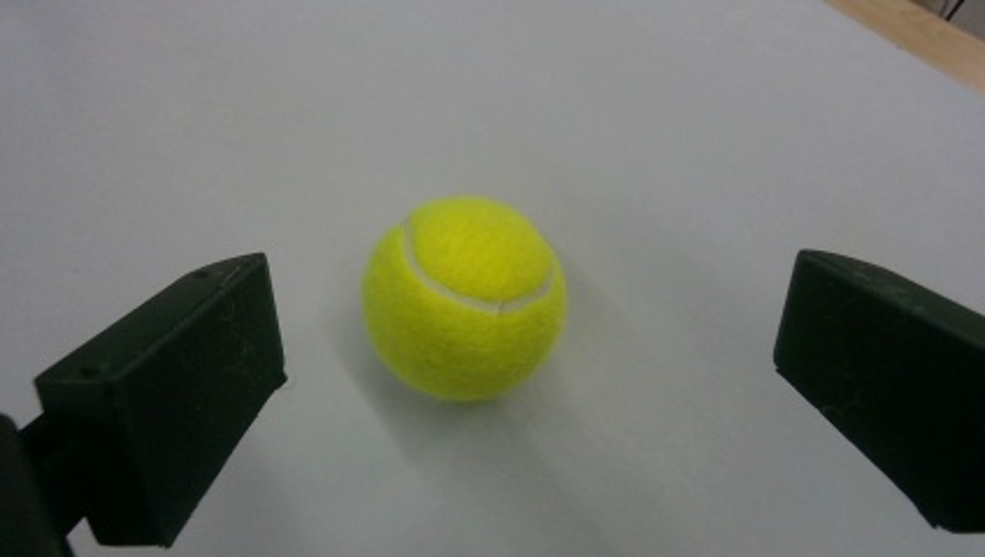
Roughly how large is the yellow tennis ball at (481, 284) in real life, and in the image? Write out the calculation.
True span ≈ 6.0 cm
Edges: (386, 361), (540, 238)
Apparent span = √((540 - 386)² + (361 - 238)²) = 197 px
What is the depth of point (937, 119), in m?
0.282
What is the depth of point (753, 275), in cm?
22.1
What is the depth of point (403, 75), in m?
0.270
